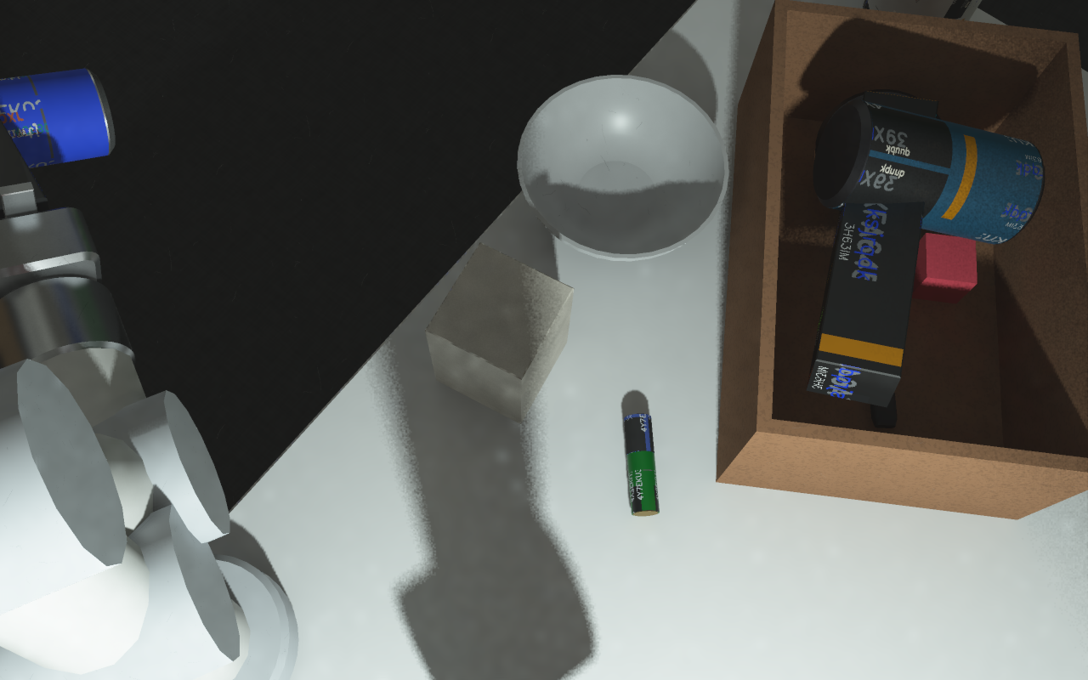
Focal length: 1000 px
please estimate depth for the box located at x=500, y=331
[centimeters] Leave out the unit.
59.7
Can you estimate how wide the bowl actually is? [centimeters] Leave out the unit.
14.2
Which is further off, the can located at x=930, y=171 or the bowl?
bowl
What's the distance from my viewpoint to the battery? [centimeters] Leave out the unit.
64.6
